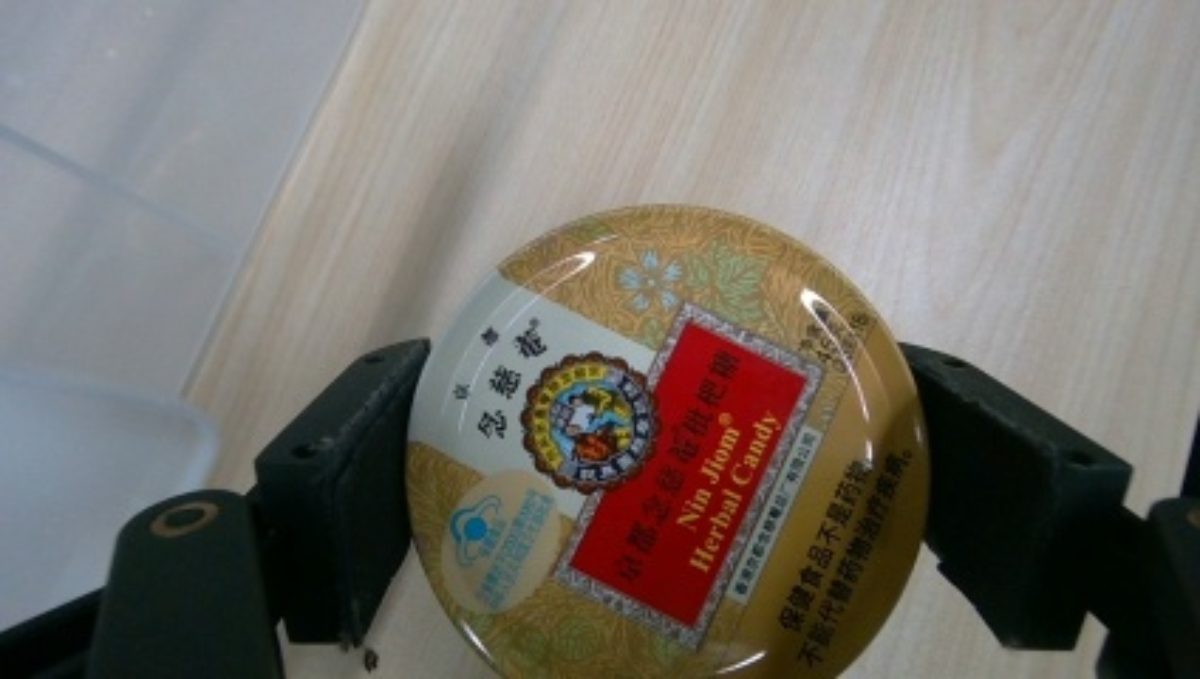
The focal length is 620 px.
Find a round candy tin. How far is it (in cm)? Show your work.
Position in the image: (669, 459)
Edge pixels: (411, 441), (924, 441)
Size in pixels = 924 - 411 = 513 px
Physical size ≈ 6.7 cm
Distance from the camera = focal length × physical size / size in pixels = 620 × 6.7 / 513 = 8.1 cm
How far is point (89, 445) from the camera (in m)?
0.14
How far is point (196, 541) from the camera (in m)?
0.06
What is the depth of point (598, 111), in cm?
15.6
